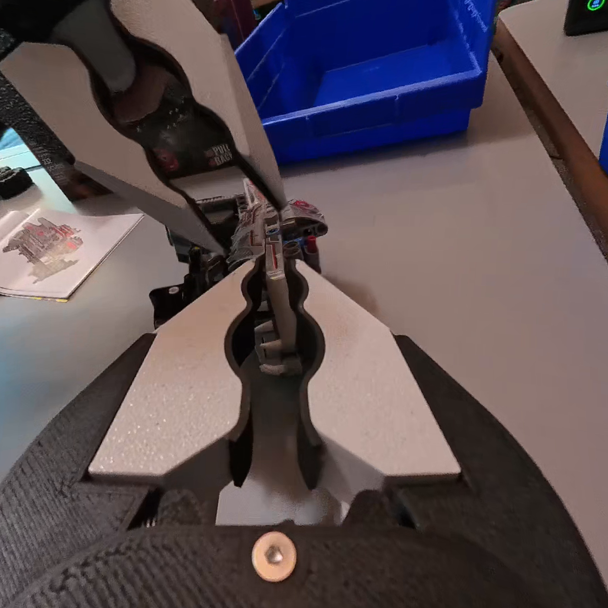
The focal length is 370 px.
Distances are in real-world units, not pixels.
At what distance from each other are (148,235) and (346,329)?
318mm

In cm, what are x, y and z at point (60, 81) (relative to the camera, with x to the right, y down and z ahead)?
(-8.7, -8.0, 12.5)

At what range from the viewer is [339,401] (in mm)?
78

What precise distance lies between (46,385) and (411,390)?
0.881 feet

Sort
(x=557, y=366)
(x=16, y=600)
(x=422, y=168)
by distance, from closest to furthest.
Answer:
(x=16, y=600), (x=557, y=366), (x=422, y=168)

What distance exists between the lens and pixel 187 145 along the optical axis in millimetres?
402

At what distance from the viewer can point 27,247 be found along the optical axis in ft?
1.28

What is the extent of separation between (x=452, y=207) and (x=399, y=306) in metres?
0.10

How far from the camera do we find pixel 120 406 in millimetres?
73

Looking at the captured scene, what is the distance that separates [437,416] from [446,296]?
157 mm

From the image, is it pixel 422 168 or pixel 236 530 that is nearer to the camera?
pixel 236 530

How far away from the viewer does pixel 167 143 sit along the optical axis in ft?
1.32

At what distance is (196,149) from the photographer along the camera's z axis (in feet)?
1.33

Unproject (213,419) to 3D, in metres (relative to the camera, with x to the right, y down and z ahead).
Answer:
(-0.018, 0.022, 0.072)

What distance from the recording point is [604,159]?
255 millimetres

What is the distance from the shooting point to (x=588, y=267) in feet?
0.69

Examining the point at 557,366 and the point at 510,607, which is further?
the point at 557,366
